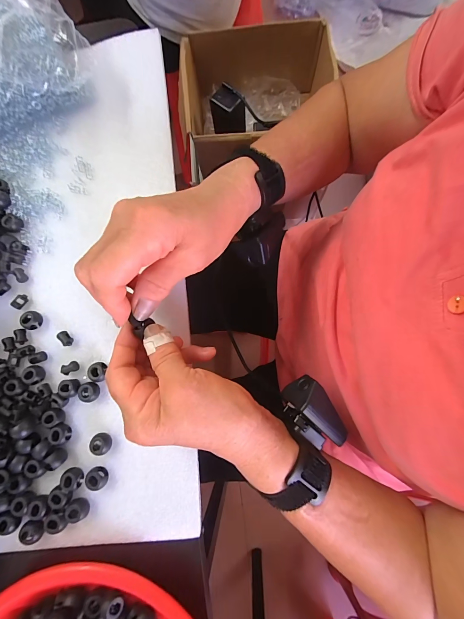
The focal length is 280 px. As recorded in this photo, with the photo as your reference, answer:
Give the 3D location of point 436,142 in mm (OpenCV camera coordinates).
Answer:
(145, -118, 192)

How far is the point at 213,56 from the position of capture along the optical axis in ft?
1.831

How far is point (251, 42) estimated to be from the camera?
1.784 ft

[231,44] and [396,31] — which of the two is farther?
[396,31]

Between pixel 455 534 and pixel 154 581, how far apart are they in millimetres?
241

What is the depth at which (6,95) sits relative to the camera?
0.286m

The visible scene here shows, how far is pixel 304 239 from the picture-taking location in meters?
0.425

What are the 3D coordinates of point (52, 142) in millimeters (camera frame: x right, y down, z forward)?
(-194, -182, 308)

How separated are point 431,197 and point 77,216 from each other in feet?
1.039

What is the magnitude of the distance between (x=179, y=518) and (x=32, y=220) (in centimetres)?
31.8

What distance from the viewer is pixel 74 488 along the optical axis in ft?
0.780

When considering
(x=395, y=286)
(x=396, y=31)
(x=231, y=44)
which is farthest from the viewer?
(x=396, y=31)

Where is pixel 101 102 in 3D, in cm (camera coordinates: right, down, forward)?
(-14.5, -23.0, 31.5)

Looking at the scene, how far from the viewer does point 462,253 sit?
0.604 feet

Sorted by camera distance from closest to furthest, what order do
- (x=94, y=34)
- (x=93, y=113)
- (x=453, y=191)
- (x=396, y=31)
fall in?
1. (x=453, y=191)
2. (x=93, y=113)
3. (x=94, y=34)
4. (x=396, y=31)

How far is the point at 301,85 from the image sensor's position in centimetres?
63.3

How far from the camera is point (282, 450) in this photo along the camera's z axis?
0.200m

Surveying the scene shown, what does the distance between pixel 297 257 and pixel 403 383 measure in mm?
251

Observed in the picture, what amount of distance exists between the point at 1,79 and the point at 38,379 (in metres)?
0.290

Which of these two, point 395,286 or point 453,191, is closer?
point 453,191

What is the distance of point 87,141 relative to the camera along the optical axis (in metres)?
0.310

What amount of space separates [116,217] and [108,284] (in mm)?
44

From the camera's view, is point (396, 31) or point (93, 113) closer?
point (93, 113)
